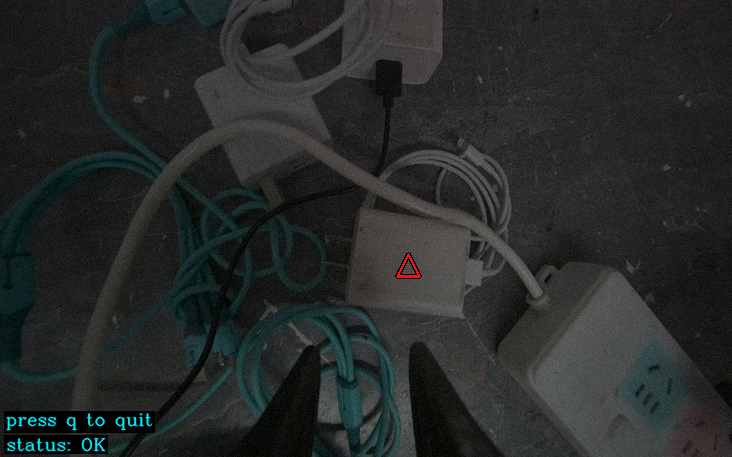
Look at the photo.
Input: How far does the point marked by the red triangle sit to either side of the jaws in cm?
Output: Right 2.1 cm
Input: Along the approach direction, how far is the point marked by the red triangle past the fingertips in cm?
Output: Approximately 4.1 cm
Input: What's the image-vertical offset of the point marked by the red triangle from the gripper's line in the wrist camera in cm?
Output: Up 1.1 cm
